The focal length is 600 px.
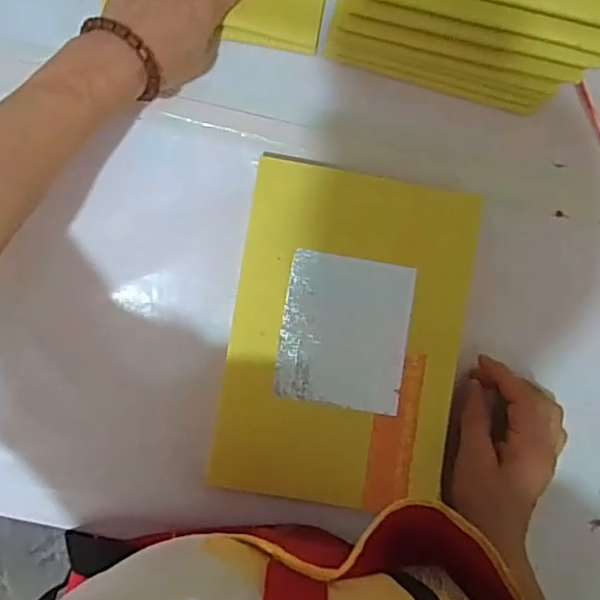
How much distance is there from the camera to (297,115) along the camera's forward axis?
45.8 cm

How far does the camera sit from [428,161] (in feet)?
1.549

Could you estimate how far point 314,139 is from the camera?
1.517 ft

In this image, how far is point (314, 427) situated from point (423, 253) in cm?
14.4

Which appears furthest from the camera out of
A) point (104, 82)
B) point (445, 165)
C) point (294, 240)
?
point (445, 165)

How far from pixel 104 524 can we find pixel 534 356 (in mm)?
343

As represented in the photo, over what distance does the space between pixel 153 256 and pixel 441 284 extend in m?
0.214

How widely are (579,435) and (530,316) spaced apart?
0.098 meters

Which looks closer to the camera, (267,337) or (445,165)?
(267,337)

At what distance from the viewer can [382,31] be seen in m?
0.394

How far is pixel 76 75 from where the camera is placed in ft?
1.089

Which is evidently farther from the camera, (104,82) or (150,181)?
(150,181)

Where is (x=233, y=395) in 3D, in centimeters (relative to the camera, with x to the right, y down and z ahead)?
(-4.6, 6.4, 42.3)

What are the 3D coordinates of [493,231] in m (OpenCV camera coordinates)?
(0.149, -0.055, 0.479)

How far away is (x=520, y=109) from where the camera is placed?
45.3cm

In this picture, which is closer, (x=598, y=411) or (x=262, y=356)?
(x=262, y=356)

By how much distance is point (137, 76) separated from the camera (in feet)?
1.155

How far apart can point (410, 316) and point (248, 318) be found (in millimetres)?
115

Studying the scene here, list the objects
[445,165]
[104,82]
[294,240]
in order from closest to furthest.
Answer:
1. [104,82]
2. [294,240]
3. [445,165]

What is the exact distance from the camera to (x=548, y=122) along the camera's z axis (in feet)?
1.499

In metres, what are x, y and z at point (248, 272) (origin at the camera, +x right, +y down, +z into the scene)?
(-0.037, -0.020, 0.421)

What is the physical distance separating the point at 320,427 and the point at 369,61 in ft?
0.858

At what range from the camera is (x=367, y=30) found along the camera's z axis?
392 millimetres
